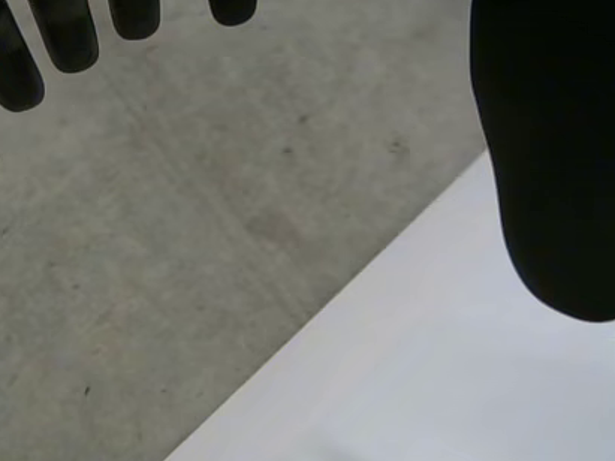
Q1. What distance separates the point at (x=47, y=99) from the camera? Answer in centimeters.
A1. roughly 52.5 cm

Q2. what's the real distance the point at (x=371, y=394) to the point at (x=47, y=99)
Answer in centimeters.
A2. roughly 38.8 cm

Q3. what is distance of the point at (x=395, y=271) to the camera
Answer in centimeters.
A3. roughly 58.3 cm

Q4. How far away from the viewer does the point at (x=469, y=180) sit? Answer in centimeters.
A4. roughly 67.6 cm

